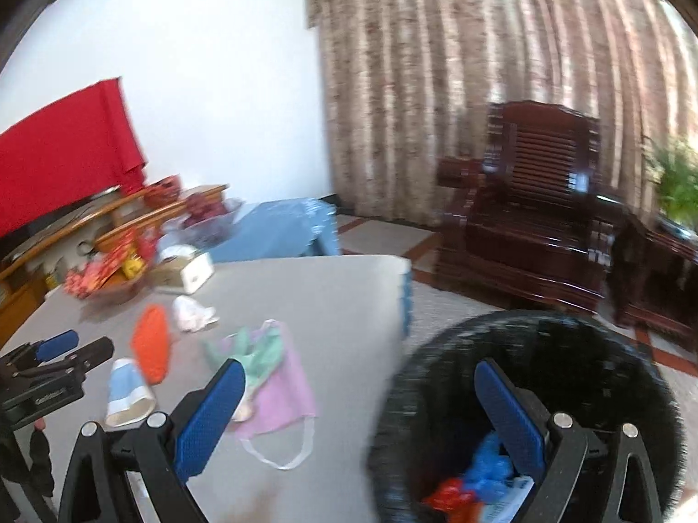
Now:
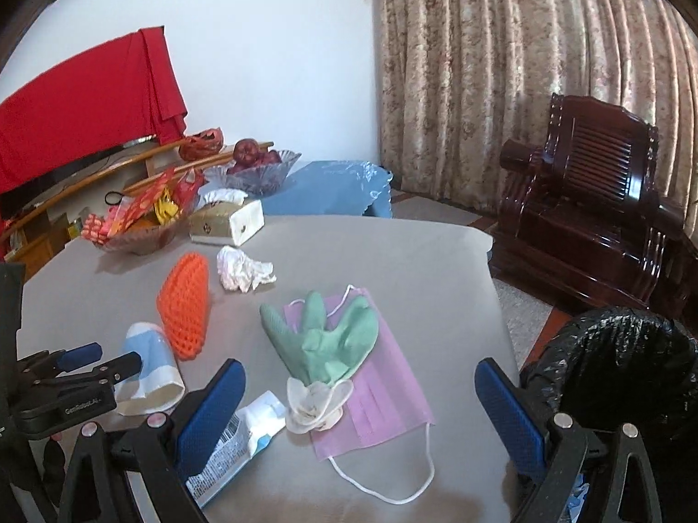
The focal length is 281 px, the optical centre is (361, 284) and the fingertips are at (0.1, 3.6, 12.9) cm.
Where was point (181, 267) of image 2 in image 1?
[146, 316]
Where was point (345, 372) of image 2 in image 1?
[257, 383]
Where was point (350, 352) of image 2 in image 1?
[261, 369]
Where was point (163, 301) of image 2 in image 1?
[135, 341]
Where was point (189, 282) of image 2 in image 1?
[153, 327]
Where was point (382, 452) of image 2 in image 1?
[277, 435]
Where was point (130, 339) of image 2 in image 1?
[115, 371]
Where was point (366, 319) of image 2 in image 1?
[274, 344]
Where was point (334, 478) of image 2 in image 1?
[245, 452]
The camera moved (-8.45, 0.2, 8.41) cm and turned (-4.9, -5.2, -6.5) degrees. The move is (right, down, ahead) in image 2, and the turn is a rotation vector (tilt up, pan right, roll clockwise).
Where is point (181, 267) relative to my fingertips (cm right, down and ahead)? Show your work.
In image 1: (146, 316)
Lens distortion: too large to triangulate
Depth ≈ 24.0 cm
Right of the camera ≈ -18.1 cm
Down from the camera ≈ -1.7 cm
From the fingertips = (right, down, depth) - fingertips = (-18.1, -1.7, 24.0) - (0.1, 3.6, 12.9) = (-18.2, -5.3, 11.1) cm
Is that point where the fingertips would close? no
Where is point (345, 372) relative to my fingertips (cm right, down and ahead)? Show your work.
In image 1: (257, 383)
Lens distortion: too large to triangulate
Depth ≈ 19.9 cm
Right of the camera ≈ -1.1 cm
Down from the camera ≈ 6.5 cm
From the fingertips = (right, down, depth) - fingertips = (-1.1, 6.5, 19.9) - (0.1, 3.6, 12.9) = (-1.2, 2.9, 7.0) cm
Is that point where the fingertips would close? no
